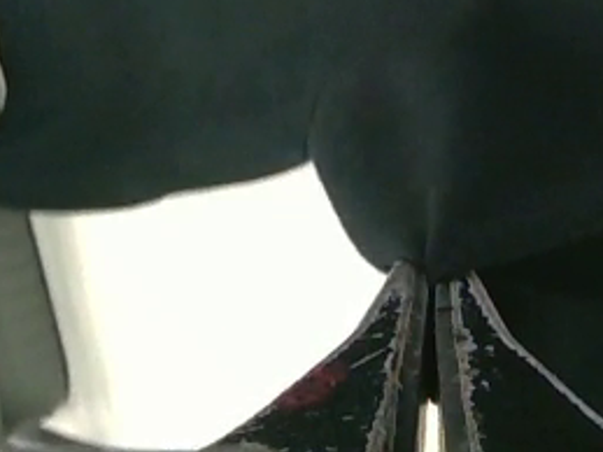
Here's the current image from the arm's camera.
Question: Find the depth of the spot at (527,383).
Answer: About 9.2 cm.

Question: What is the depth value of the spot at (268,364)?
Answer: About 47.0 cm.

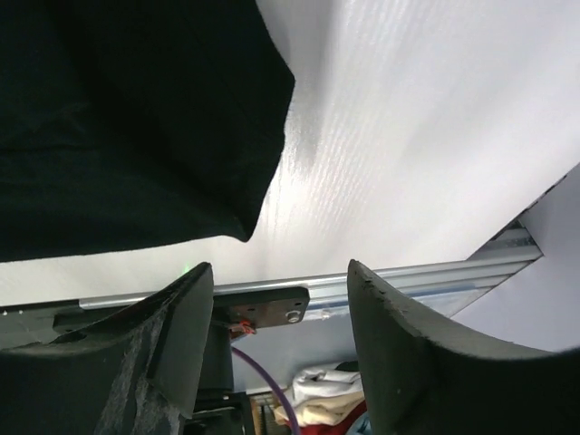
Question: Find the depth of the spot at (522,202).
Answer: About 24.2 cm.

Question: What is the depth value of the spot at (209,23)?
Answer: About 10.7 cm.

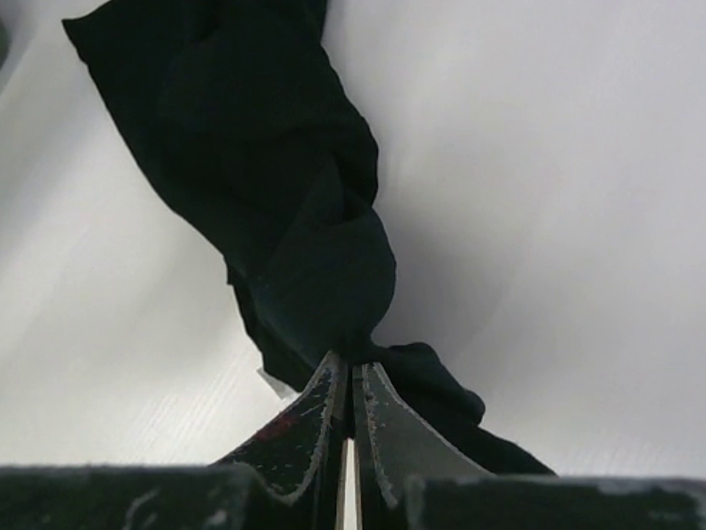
Question: Find the depth of the spot at (145,439).
Answer: About 43.0 cm.

Question: What is the depth value of the spot at (334,100)?
Answer: About 41.9 cm.

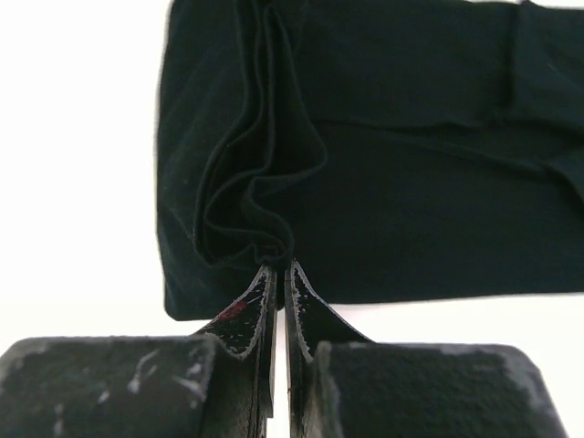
Question: Find the depth of the spot at (422,136).
Answer: About 26.3 cm.

Question: What is the depth value of the spot at (568,338)?
Answer: About 26.7 cm.

